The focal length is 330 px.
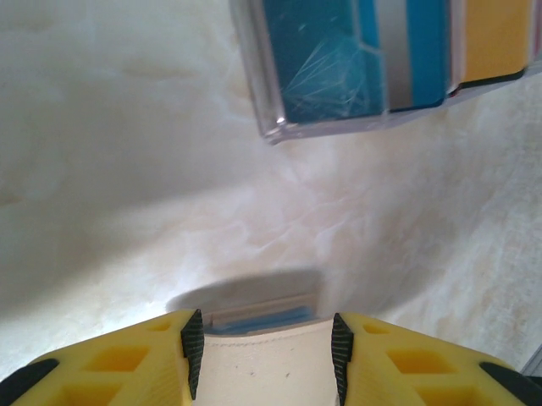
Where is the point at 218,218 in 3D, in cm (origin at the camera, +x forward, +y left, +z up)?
(13.1, 1.8, -0.5)

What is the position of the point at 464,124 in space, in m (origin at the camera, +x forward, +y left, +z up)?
(0.237, -0.143, 0.058)

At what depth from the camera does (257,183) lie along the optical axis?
13.9cm

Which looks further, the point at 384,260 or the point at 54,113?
the point at 384,260

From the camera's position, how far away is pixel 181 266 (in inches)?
4.92

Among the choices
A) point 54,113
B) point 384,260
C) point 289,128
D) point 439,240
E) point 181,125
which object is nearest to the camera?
point 54,113

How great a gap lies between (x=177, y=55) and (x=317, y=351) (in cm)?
12.7

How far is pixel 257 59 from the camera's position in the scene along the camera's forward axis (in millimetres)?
128

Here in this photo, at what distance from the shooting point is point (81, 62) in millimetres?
95

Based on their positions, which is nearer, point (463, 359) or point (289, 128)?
point (463, 359)

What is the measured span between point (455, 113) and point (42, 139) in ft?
0.782

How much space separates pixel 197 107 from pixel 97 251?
0.059m

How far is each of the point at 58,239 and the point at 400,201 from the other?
18.0cm

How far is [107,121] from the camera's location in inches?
3.99

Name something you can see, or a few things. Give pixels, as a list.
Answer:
- clear tray [262,110]

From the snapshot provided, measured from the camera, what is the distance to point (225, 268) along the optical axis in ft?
0.449

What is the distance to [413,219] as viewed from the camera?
0.715 feet

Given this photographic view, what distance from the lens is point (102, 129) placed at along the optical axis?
101 millimetres
